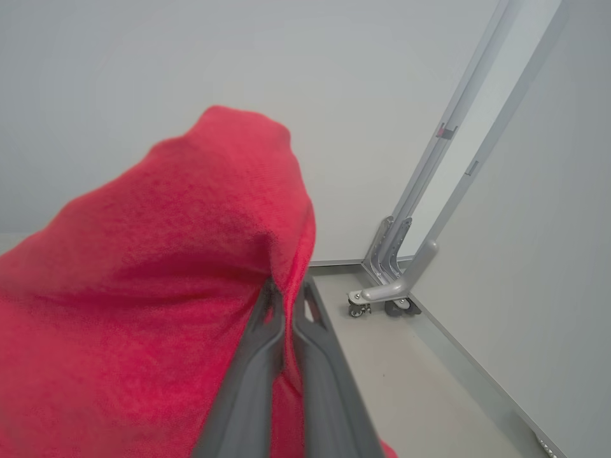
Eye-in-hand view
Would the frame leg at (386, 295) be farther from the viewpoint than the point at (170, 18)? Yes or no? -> Yes
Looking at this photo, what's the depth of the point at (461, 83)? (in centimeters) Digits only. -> 75.2
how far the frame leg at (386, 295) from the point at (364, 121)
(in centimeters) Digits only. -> 41.4
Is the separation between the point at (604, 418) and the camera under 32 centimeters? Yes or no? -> No
